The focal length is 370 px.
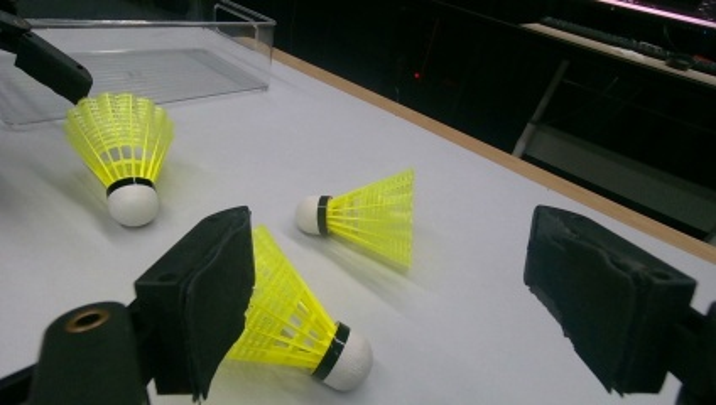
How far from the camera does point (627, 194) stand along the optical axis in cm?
150.4

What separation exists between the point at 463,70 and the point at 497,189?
1.471 meters

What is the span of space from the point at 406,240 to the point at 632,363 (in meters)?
0.157

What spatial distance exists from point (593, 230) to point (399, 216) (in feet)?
0.457

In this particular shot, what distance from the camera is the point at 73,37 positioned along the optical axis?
0.273 meters

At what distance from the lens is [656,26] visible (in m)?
1.253

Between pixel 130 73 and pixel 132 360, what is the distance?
344 millimetres

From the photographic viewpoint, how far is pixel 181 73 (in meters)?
0.355

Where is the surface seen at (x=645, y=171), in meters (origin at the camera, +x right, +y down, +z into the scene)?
(1.139, -0.123, 1.439)

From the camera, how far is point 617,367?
0.064 m

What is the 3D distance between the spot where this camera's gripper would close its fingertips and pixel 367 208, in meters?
0.116

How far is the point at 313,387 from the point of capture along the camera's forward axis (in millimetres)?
172

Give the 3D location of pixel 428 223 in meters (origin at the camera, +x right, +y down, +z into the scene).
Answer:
(0.057, 0.017, 0.297)

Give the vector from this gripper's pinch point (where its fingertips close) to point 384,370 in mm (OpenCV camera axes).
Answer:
(5, 79, 73)

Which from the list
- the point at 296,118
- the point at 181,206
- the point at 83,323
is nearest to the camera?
the point at 83,323

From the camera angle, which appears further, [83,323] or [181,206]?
[181,206]

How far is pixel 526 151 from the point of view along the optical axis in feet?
5.360

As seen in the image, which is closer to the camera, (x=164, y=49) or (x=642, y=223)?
(x=164, y=49)

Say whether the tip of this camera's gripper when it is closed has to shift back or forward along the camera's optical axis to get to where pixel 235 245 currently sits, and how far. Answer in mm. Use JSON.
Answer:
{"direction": "back", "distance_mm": 30}

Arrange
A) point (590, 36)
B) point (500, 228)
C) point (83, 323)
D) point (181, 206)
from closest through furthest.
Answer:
point (83, 323), point (181, 206), point (500, 228), point (590, 36)

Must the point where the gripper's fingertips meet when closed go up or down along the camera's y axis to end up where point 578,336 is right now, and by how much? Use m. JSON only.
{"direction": "down", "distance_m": 0.021}

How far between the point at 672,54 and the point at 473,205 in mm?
1303

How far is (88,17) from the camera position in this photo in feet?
1.330

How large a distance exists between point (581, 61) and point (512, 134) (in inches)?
25.02

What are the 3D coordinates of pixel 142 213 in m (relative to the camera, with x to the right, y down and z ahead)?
(-0.129, 0.007, 0.220)

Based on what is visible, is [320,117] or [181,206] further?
[320,117]

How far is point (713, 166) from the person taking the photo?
1.334 metres
